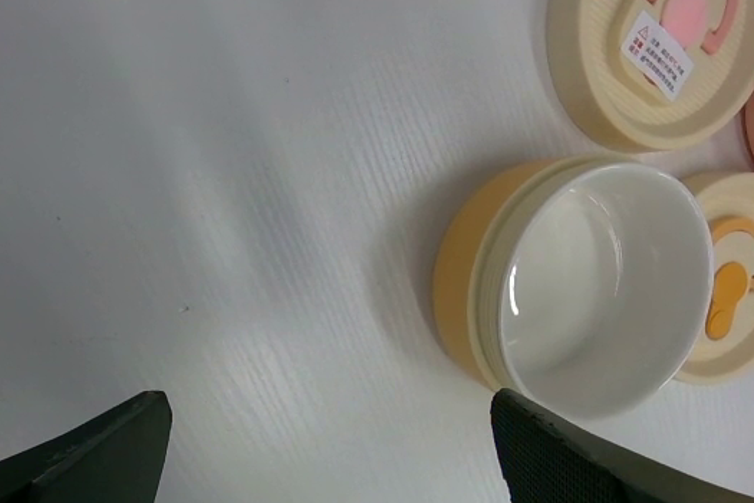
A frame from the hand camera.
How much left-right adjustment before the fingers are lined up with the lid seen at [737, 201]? 21.3 cm right, more or less.
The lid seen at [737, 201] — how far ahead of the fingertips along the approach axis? It's 15.7 cm.
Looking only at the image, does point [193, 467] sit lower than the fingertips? Yes.
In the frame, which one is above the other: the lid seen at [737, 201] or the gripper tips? The lid seen at [737, 201] appears above the gripper tips in the frame.
